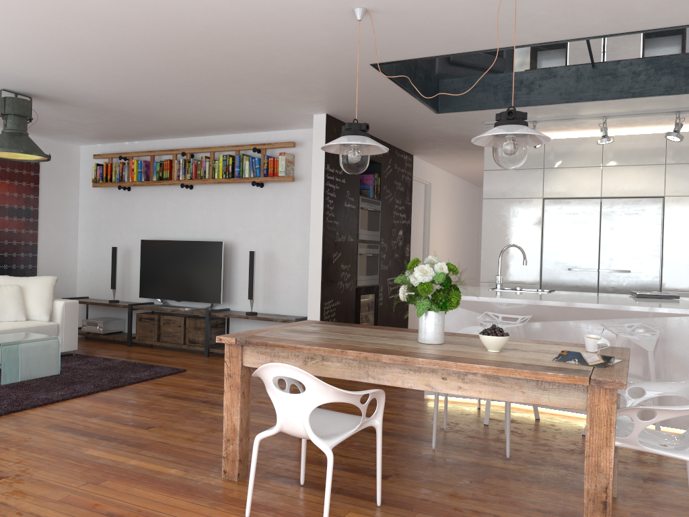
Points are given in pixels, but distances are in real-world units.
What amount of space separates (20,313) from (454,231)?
644cm

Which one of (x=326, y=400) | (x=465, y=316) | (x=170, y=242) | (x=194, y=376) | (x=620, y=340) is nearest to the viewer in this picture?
(x=326, y=400)

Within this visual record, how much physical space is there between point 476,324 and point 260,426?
1855 millimetres

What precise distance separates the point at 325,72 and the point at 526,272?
3.22m

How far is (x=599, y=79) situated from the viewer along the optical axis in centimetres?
491

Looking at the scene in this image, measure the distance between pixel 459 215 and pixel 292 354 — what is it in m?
7.59

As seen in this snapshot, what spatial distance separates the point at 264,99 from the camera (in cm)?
523

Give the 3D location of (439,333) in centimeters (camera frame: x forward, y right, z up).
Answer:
(299, 48, -38)

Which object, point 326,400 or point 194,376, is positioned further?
point 194,376

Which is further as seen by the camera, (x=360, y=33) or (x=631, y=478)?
(x=360, y=33)

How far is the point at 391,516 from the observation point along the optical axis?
2682 millimetres

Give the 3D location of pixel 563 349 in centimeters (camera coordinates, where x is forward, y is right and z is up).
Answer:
(297, 109, -45)

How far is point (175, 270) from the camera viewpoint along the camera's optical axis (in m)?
6.97

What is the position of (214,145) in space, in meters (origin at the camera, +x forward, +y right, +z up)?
(6.96, -1.51, 1.32)

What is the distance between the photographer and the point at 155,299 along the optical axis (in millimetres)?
7356

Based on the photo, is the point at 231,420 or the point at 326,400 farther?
the point at 231,420

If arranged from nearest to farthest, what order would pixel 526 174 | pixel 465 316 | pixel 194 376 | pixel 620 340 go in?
pixel 620 340 < pixel 465 316 < pixel 194 376 < pixel 526 174

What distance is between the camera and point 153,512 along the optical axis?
2.65 m

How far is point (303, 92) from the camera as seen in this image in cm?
497

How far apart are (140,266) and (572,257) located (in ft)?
16.2

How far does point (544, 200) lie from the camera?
6.28 m

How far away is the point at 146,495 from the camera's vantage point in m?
2.83

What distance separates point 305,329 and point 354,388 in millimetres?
1985
